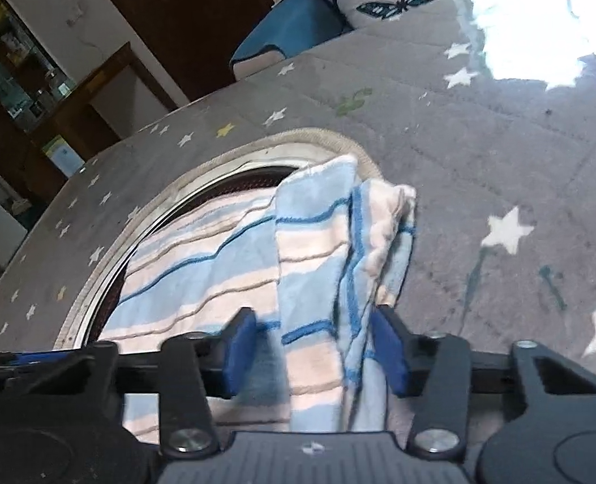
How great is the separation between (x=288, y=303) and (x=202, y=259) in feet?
0.286

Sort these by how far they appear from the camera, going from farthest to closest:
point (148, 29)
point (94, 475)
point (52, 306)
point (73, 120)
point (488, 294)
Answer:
point (148, 29) → point (73, 120) → point (52, 306) → point (488, 294) → point (94, 475)

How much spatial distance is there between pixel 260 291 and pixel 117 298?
0.663ft

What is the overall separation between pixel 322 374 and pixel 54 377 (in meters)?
0.092

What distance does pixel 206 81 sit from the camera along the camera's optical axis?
8.173ft

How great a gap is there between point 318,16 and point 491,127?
52.34 inches

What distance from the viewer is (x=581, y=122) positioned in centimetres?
18.0

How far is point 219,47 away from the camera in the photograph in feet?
7.566

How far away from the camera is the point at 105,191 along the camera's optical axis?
541 millimetres

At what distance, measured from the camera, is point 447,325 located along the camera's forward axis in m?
0.160

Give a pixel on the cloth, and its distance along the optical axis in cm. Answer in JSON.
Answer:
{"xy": [313, 254], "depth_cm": 18.8}

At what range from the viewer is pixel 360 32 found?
1.388 ft

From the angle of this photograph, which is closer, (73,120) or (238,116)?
(238,116)

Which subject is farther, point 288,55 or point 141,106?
point 141,106

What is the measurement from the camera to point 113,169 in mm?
601

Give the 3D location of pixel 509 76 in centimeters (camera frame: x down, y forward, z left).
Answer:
(-10.7, 23.5, -13.8)

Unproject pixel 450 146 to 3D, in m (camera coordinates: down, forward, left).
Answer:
(-0.054, 0.225, -0.087)

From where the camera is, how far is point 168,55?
7.542ft
